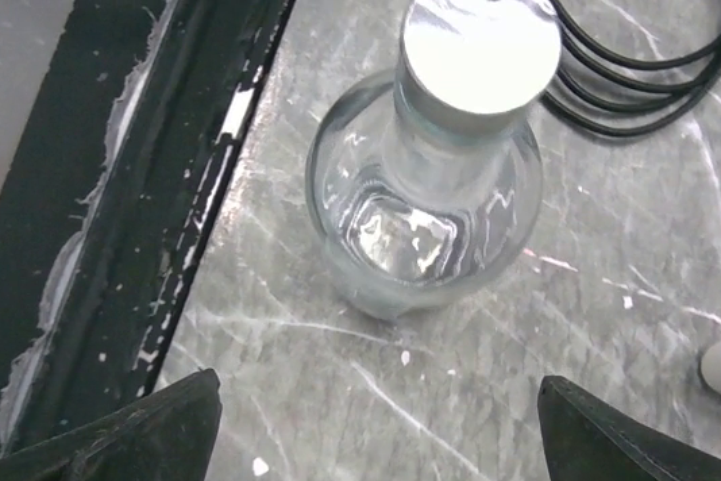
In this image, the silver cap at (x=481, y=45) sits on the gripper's right.
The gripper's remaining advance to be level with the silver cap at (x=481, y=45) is 3.7cm.
